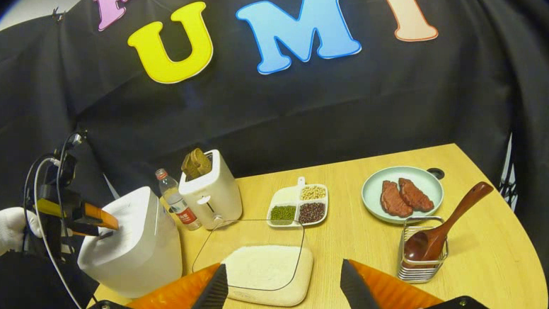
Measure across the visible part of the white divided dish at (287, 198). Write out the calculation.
True size ≈ 15.5 cm
Opposite edges: (271, 201), (327, 201)
Apparent size = 327 − 271 = 56 px
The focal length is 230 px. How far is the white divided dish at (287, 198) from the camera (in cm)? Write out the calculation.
Depth = focal length × true size ÷ apparent size = 230 × 15.5 ÷ 56 = 63.7 cm
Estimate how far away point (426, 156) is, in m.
0.60
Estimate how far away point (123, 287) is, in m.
0.36
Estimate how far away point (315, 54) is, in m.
0.62
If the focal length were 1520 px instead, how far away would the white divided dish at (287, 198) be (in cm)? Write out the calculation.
Depth = focal length × true size ÷ apparent size = 1520 × 15.5 ÷ 56 = 420.7 cm
